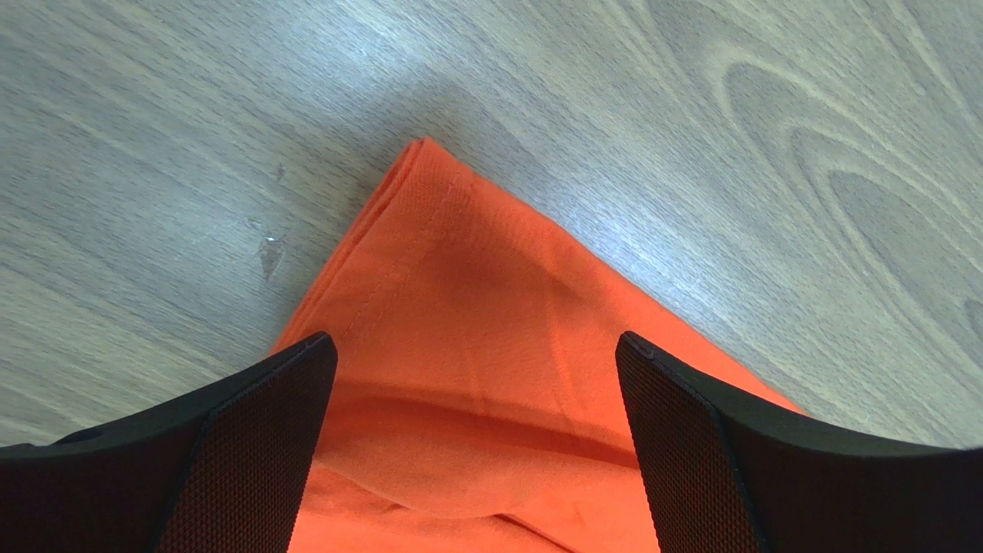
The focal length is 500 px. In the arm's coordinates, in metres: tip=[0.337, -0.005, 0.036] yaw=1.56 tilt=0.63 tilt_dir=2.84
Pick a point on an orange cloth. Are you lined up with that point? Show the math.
Orange cloth: at (476, 461)
Going straight down, the gripper lands at: (465, 322)
Gap right in the picture ≈ 0.003 m
Gap up in the picture ≈ -0.054 m
Picture right, in the arm's axes = (cos(yaw), sin(yaw)) = (cos(1.56), sin(1.56)) = (0.011, 1.000)
Picture up, in the arm's axes = (-sin(yaw), cos(yaw)) = (-1.000, 0.011)
Move = gap right * picture right + gap up * picture up = 0.003 * (0.011, 1.000) + (-0.054) * (-1.000, 0.011) = (0.054, 0.002) m
Target = tip + move = (0.337, -0.005) + (0.054, 0.002) = (0.391, -0.003) m
Length of the move = sqrt(0.054^2 + 0.002^2) = 0.054 m
Lined up (within 0.02 m)? 0.054 >= 0.02, so no
